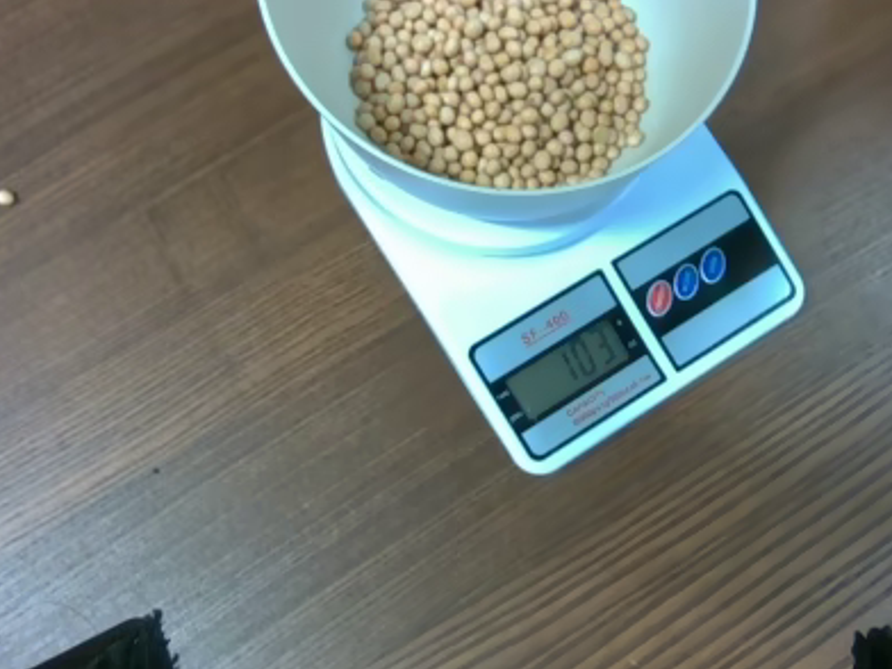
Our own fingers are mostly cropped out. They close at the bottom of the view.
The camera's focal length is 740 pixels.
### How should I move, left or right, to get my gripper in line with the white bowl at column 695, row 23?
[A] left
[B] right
B

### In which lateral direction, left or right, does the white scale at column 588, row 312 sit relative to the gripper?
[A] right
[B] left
A

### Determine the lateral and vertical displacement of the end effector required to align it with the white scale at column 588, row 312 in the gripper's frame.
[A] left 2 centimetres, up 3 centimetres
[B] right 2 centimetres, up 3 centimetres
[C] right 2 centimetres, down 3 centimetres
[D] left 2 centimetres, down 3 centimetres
C

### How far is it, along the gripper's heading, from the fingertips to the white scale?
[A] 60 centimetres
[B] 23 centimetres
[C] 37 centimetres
B

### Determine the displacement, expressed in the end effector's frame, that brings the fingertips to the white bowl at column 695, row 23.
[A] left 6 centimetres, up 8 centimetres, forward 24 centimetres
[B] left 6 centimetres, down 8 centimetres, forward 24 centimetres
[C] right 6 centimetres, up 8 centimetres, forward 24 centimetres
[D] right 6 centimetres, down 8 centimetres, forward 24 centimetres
C

